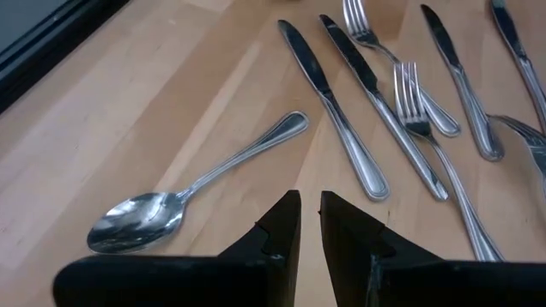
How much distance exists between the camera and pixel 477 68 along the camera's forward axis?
0.957 feet

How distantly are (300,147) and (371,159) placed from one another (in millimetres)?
58

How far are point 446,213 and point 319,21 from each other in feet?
0.76

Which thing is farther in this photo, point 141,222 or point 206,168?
point 206,168

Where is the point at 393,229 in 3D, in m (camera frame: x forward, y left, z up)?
(0.201, -0.088, -0.056)

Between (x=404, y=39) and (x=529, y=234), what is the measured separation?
21.7cm

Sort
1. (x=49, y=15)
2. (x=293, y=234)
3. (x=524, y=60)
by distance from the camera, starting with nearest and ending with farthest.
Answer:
1. (x=293, y=234)
2. (x=49, y=15)
3. (x=524, y=60)

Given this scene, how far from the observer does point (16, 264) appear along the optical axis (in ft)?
0.57

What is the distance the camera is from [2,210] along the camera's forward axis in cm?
18.8

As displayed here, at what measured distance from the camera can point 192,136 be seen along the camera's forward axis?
22.7 centimetres

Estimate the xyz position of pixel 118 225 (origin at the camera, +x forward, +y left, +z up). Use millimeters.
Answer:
(171, 95, -45)

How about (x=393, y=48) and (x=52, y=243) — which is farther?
(x=393, y=48)

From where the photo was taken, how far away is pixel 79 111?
23.0 centimetres

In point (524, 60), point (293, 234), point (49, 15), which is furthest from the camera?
point (524, 60)

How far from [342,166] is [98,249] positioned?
0.18m

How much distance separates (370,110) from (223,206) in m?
0.16

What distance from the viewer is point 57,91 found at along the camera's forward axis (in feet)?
0.78

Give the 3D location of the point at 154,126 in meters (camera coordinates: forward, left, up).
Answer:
(0.229, 0.098, 0.022)

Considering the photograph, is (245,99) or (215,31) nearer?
(245,99)

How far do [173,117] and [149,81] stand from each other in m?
0.05

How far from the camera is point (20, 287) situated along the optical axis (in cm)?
16.8

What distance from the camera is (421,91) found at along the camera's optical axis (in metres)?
0.27

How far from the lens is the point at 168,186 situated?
8.07 inches
